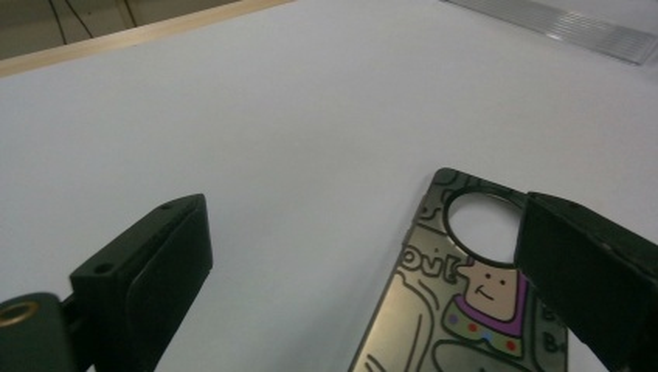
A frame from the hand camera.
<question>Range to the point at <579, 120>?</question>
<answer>27.7 centimetres</answer>
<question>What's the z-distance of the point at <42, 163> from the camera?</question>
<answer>22.8 centimetres</answer>
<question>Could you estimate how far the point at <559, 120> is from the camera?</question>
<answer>27.6 centimetres</answer>
